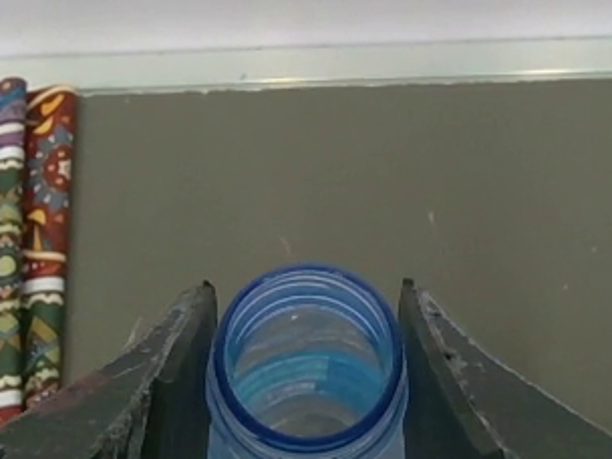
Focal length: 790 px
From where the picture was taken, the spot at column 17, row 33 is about 0.41 m away.
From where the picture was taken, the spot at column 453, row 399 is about 0.09 m away.
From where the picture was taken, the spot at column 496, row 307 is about 0.34 m away.
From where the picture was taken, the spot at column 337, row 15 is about 0.40 m away.
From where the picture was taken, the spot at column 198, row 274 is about 0.36 m away.
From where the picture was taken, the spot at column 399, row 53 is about 0.41 m away.
